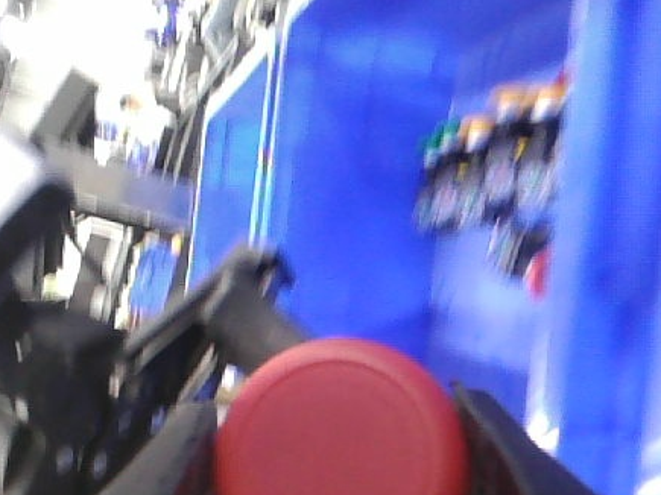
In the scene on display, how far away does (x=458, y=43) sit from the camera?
63.2 cm

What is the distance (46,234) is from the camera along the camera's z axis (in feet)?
0.701

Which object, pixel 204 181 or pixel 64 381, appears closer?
pixel 64 381

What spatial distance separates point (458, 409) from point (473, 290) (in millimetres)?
508

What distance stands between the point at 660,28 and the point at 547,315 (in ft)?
0.310

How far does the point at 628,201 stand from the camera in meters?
0.230

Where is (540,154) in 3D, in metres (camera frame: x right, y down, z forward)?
(0.137, -0.061, 0.493)

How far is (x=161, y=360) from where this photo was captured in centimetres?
21.8

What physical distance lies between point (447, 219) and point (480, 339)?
9.9 cm

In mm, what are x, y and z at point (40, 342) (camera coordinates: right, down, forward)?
(-82, 27, 211)

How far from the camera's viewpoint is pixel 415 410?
0.357ft

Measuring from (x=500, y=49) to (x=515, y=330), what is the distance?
0.753 ft

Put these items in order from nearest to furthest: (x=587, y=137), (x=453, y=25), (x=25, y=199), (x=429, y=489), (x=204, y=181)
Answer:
(x=429, y=489)
(x=25, y=199)
(x=587, y=137)
(x=453, y=25)
(x=204, y=181)

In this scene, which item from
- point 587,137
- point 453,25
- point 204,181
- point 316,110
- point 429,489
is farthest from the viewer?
point 204,181

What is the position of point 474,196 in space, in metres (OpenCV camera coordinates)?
(0.110, -0.039, 0.570)

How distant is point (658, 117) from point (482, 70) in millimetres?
419

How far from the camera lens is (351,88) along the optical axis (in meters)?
0.639

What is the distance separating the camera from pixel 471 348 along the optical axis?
23.34 inches

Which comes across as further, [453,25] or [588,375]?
[453,25]

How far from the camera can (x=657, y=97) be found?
231 millimetres

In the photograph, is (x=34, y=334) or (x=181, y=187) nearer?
(x=34, y=334)

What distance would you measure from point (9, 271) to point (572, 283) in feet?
0.531

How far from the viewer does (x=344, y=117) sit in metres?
0.638
